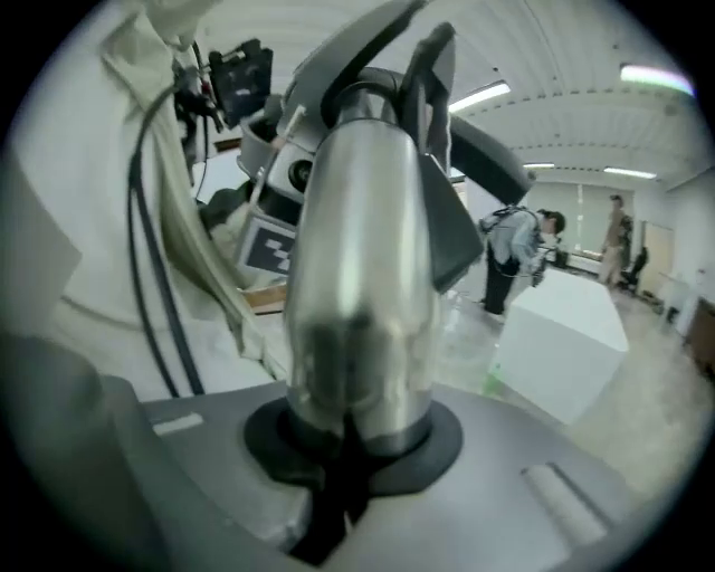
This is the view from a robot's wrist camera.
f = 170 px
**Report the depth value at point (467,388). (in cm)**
About 85.5 centimeters

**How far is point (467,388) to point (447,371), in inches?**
About 7.2 inches

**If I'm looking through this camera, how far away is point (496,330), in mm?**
About 1319 millimeters

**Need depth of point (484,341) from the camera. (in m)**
About 1.218 meters

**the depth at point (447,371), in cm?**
About 101.4 centimeters

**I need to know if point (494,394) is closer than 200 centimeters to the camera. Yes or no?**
Yes

